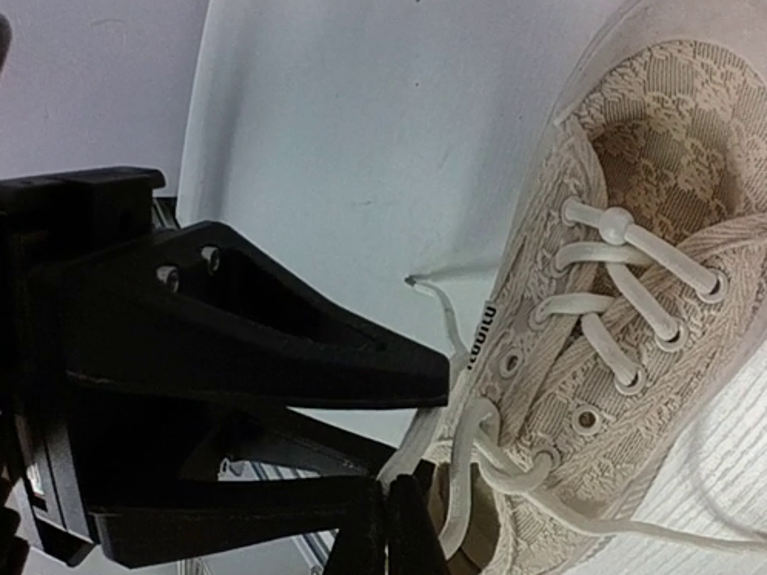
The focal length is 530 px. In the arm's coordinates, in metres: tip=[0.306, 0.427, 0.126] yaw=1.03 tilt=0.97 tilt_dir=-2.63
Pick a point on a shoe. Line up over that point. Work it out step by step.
Shoe: at (693, 179)
Where the gripper would land: (566, 413)
Error right in the picture ≈ 0.021 m
Error up in the picture ≈ 0.063 m
Picture right, in the arm's axes = (cos(yaw), sin(yaw)) = (cos(1.03), sin(1.03)) = (0.515, 0.857)
Picture up, in the arm's axes = (-sin(yaw), cos(yaw)) = (-0.857, 0.515)
Move = error right * picture right + error up * picture up = 0.021 * (0.515, 0.857) + 0.063 * (-0.857, 0.515) = (-0.043, 0.050) m
Goal = tip + move = (0.306, 0.427) + (-0.043, 0.050) = (0.263, 0.477) m
Distance to move = sqrt((-0.043)^2 + 0.050^2) = 0.066 m
Lined up before the move (within 0.02 m)? 0.066 >= 0.02, so no
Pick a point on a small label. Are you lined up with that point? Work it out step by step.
Small label: at (487, 321)
Where the gripper would land: (566, 413)
Error right in the picture ≈ -0.038 m
Error up in the picture ≈ 0.018 m
Picture right, in the arm's axes = (cos(yaw), sin(yaw)) = (cos(1.03), sin(1.03)) = (0.515, 0.857)
Picture up, in the arm's axes = (-sin(yaw), cos(yaw)) = (-0.857, 0.515)
Move = error right * picture right + error up * picture up = -0.038 * (0.515, 0.857) + 0.018 * (-0.857, 0.515) = (-0.035, -0.023) m
Goal = tip + move = (0.306, 0.427) + (-0.035, -0.023) = (0.271, 0.404) m
Distance to move = sqrt((-0.035)^2 + (-0.023)^2) = 0.042 m
Lined up (within 0.02 m)? 0.042 >= 0.02, so no
